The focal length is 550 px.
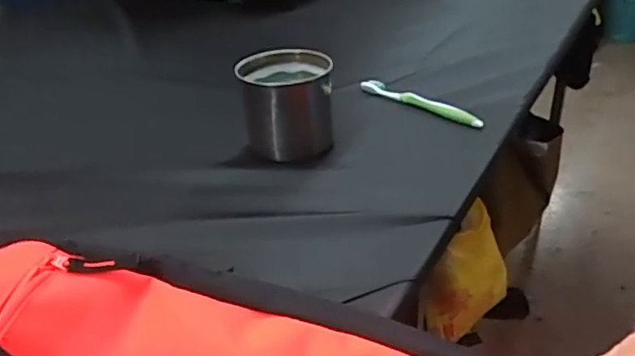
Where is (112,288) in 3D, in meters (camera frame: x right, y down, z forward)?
(-0.136, 0.073, 0.366)

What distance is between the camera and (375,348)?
0.341 meters

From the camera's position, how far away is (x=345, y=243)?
468 mm

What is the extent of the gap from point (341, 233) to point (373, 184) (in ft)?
0.360

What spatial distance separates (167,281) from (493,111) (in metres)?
0.456

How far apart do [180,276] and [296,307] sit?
0.275 feet

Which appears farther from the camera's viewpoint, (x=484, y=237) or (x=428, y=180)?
(x=484, y=237)

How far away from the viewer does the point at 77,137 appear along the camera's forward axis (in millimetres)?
802

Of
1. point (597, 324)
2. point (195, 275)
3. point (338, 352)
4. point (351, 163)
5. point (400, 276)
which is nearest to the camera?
point (338, 352)

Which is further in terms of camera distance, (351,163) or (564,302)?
(564,302)

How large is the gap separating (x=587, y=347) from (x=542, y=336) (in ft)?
0.321

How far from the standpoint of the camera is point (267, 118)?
569 mm

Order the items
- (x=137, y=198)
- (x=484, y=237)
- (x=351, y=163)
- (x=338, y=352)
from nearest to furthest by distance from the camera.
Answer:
(x=338, y=352) → (x=137, y=198) → (x=351, y=163) → (x=484, y=237)

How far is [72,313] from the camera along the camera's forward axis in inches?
13.43

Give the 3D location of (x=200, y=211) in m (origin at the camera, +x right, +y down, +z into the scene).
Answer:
(-0.111, 0.032, 0.521)

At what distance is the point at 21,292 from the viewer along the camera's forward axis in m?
0.344

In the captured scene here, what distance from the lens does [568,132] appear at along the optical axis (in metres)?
2.309

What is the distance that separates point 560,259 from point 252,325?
4.407ft

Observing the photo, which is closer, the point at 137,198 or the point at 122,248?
the point at 122,248

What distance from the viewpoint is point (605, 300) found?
1385 mm

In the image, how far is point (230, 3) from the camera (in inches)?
49.86

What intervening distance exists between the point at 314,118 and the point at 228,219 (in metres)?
0.154

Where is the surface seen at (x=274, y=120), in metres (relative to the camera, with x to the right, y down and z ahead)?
(-0.044, -0.059, 0.566)
